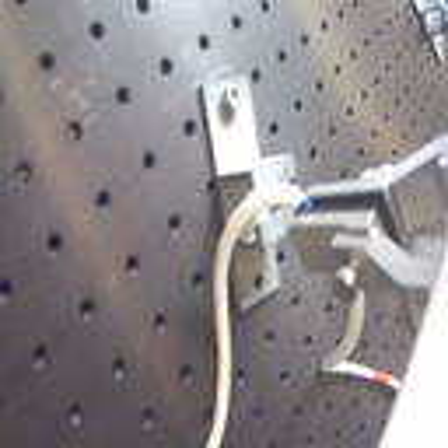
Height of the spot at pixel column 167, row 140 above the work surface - 0.000m
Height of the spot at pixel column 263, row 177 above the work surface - 0.028m
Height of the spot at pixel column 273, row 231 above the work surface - 0.028m
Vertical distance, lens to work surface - 0.147m
